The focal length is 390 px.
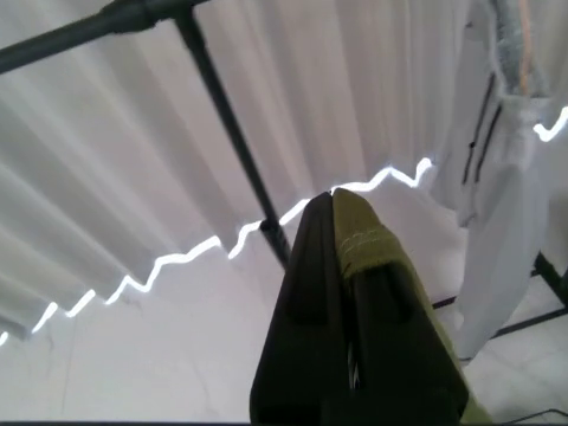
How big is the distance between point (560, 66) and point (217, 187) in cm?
131.1

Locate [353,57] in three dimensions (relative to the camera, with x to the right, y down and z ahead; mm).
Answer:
(207, -464, 1141)

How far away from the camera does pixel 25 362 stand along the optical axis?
58.39 inches

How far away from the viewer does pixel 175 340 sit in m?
1.387

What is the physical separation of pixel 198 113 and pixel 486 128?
0.856 m

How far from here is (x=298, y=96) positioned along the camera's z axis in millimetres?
1198

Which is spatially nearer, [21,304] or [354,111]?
[354,111]

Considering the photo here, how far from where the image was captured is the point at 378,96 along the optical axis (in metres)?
1.274

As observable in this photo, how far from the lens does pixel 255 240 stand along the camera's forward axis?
1.557 m

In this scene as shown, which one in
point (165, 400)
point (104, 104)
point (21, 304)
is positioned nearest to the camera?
point (104, 104)

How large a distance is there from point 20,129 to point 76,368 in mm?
868

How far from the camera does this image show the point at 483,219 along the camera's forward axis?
616 mm

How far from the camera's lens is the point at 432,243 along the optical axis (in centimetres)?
136.0

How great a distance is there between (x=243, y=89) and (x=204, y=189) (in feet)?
1.299

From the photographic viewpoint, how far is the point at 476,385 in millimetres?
1044

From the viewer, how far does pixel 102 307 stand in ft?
5.083

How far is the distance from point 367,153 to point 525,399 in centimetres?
90.8

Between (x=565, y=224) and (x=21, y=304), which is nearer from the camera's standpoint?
(x=565, y=224)

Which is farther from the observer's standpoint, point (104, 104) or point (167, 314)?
point (167, 314)

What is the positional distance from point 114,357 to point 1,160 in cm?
76.0

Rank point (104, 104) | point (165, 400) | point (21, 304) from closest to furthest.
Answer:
1. point (104, 104)
2. point (165, 400)
3. point (21, 304)

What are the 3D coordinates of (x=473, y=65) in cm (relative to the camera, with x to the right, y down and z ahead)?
(27.2, -21.1, 53.8)

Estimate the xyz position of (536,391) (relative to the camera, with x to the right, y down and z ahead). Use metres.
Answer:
(0.686, 0.484, 1.006)
